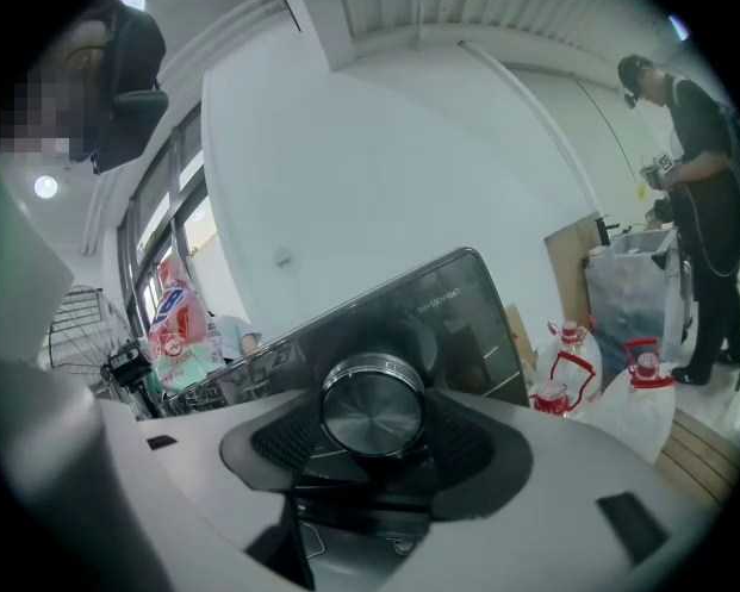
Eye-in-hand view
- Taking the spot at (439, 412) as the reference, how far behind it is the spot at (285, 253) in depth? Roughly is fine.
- 37 inches
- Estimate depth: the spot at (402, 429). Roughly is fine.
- 3 inches
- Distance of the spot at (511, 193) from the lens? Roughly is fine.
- 33 inches
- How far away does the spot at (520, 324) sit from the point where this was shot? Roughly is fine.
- 35 inches
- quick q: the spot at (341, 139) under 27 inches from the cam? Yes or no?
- no
